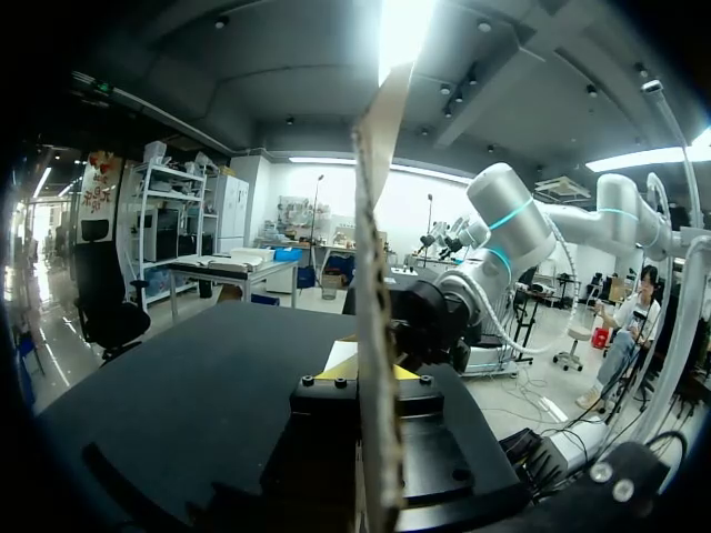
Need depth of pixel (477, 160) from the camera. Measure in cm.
408.6 cm
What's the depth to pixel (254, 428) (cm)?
24.1 cm
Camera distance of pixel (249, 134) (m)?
3.664 m
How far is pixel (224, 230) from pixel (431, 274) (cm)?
332.4 cm
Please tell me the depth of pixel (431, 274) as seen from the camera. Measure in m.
1.838 m
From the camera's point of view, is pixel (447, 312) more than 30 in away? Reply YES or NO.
NO
